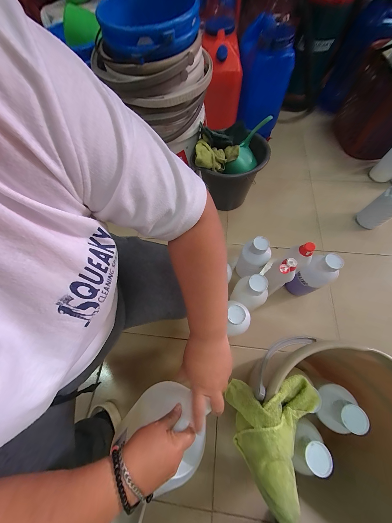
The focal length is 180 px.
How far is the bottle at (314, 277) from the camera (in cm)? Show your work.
Endpoints: (294, 296), (338, 255)
True size ≈ 19.4 cm
Size in the image = √((338 − 294)² + (296 − 255)²) = 60 px
Depth = focal length × true size ÷ size in the image = 180 × 19.4 ÷ 60 = 58.2 cm
